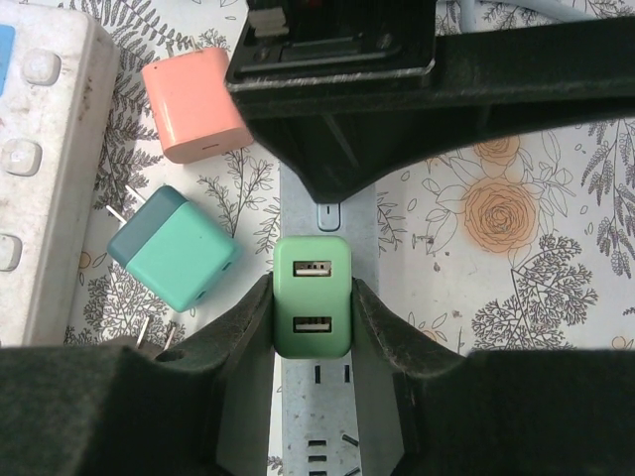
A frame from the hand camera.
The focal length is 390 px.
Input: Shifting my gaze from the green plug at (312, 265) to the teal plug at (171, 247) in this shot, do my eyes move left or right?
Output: Left.
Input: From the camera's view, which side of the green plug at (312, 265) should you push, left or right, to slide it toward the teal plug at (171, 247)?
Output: Right.
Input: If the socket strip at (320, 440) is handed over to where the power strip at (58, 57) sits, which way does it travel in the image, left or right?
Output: Left.
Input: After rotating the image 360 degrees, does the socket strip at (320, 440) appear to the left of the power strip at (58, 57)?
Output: No.
